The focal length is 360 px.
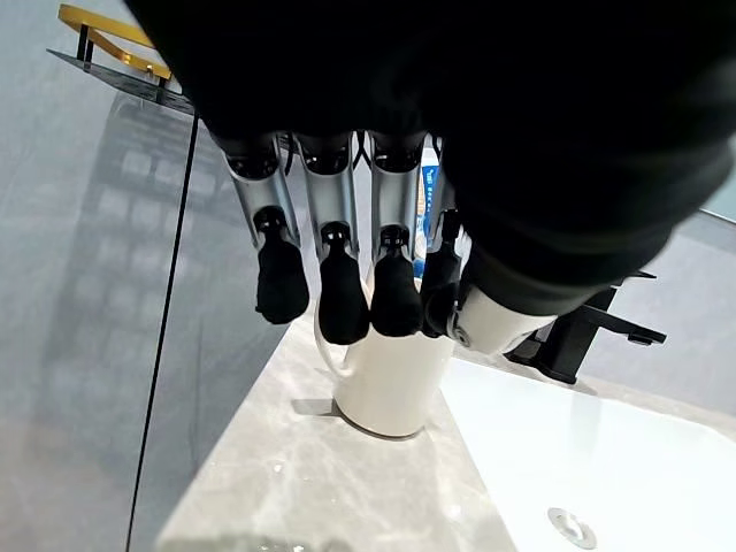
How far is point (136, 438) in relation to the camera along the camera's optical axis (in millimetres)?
559

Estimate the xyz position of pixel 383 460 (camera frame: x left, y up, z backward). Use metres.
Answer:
(-0.005, -0.113, -0.248)

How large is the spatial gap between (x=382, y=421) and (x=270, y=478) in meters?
0.090

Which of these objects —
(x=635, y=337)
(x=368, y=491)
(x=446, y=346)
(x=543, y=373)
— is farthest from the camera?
(x=543, y=373)

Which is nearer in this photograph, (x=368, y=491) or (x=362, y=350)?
(x=368, y=491)

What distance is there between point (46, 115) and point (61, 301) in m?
0.251

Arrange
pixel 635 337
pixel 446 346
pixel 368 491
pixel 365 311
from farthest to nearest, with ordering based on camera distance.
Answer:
1. pixel 635 337
2. pixel 446 346
3. pixel 368 491
4. pixel 365 311

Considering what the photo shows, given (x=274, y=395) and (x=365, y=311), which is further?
(x=274, y=395)

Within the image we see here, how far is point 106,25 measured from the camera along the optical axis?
352 millimetres

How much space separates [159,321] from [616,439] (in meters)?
0.672

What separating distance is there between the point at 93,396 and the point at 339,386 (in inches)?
18.75

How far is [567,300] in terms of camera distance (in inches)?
2.79

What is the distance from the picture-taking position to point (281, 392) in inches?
11.40

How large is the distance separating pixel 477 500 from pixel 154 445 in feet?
1.759

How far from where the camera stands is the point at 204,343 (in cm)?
54.2

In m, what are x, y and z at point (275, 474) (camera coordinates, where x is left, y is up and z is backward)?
(0.059, -0.104, -0.211)

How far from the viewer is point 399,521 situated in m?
0.203

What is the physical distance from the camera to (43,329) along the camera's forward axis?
0.518 meters

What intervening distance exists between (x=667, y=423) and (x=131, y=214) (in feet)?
2.653

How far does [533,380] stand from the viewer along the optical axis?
0.491 metres

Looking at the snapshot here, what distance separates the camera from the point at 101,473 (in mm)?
563

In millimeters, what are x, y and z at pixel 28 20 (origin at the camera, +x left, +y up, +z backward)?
(449, 357, -447)

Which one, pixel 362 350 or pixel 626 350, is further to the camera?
pixel 626 350
